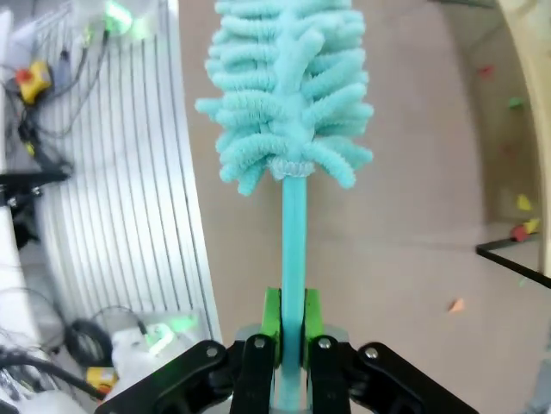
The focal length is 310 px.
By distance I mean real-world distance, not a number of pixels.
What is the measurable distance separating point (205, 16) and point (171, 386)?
0.48 meters

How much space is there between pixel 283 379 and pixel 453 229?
37.3 cm

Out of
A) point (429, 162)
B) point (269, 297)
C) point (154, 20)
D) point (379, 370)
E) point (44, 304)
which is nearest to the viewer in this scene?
point (379, 370)

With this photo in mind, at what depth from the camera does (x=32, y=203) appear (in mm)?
612

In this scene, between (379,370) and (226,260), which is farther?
(226,260)

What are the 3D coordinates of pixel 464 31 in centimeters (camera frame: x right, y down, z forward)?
(29.4, -28.3, 35.8)

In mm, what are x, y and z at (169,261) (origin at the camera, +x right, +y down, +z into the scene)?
(-210, 94, 591)

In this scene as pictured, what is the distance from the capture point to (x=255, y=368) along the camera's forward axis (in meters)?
0.09

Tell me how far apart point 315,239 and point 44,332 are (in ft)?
2.28

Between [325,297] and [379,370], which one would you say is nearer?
[379,370]

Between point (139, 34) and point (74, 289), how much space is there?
60.3 centimetres

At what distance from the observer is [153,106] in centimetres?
55.9

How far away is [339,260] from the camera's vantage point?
41.3 centimetres

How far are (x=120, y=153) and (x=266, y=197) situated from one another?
1.186ft

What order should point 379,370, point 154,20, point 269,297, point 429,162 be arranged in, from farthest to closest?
point 154,20, point 429,162, point 269,297, point 379,370

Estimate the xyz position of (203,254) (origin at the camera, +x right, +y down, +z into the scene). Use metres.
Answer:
(-0.136, 0.075, 0.580)

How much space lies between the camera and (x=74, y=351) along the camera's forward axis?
0.62m

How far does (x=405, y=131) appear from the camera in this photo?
387mm

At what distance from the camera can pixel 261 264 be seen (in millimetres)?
425

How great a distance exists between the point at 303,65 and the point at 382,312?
395 millimetres

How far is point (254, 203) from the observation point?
41.8 cm

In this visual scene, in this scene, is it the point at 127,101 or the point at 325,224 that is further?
the point at 127,101

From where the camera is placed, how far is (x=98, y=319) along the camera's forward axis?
0.63 metres
